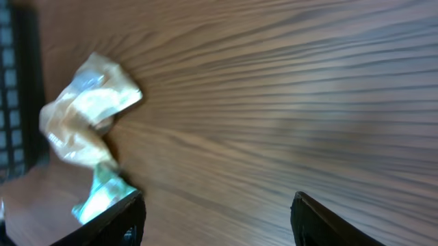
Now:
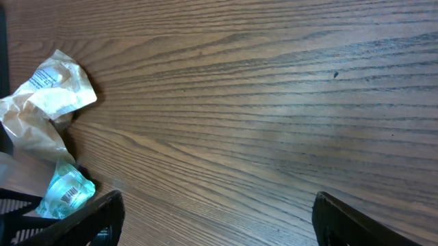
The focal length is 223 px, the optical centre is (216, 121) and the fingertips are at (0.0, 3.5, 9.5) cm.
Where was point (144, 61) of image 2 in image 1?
[189, 52]
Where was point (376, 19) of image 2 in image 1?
out of view
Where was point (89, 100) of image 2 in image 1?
[132, 99]
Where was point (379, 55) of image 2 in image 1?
out of view
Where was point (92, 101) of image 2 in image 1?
[135, 100]
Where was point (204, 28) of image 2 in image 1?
[261, 9]
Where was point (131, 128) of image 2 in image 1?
[176, 126]
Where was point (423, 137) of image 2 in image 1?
out of view
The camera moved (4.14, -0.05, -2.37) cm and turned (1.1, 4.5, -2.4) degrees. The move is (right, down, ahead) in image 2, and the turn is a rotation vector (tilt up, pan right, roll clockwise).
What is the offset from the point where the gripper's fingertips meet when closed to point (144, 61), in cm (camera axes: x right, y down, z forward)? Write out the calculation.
In image 1: (189, 52)
Lens distortion: small
Without the rotation = (189, 52) rotated by (-1.1, -4.5, 2.4) degrees = (174, 54)
Disparity in x = 174 - 144 = 30 px
Pixels from centre = 174 - 216 = -42 px
Depth = (focal length * move right - pixels from centre * move ahead) / disparity = (223 * 4.14 - (-42) * (-2.37)) / 30 = (923.22 - 99.54) / 30 = 823.68 / 30 = 27.5 cm
Right of the camera ~ -9.1 cm
Down from the camera ~ -7.6 cm
From the fingertips = (right, down, depth) - fingertips = (-9.1, -7.6, 27.5) - (0.0, 3.5, 9.5) = (-9.1, -11.1, 18.0) cm
Between the fingers? no
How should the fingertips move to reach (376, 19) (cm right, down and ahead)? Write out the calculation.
In image 1: out of view, so can't triangulate
Depth by eye ~ 15.5 cm
Right of the camera ~ 11.3 cm
Down from the camera ~ -7.2 cm
From the fingertips = (right, down, depth) - fingertips = (11.3, -7.2, 15.5) - (0.0, 3.5, 9.5) = (11.3, -10.7, 6.0) cm
Between the fingers? no
